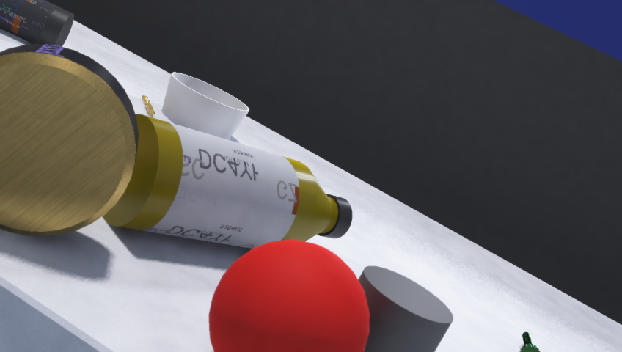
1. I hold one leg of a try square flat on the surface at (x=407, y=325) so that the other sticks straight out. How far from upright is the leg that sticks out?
90°
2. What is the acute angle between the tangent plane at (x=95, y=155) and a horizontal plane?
90°
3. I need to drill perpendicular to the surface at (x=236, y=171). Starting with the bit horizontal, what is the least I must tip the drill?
45°
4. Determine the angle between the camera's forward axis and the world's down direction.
78°
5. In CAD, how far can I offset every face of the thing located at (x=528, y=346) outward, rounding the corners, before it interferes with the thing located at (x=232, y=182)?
6.0 inches
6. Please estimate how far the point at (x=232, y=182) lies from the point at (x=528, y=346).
10.0 inches
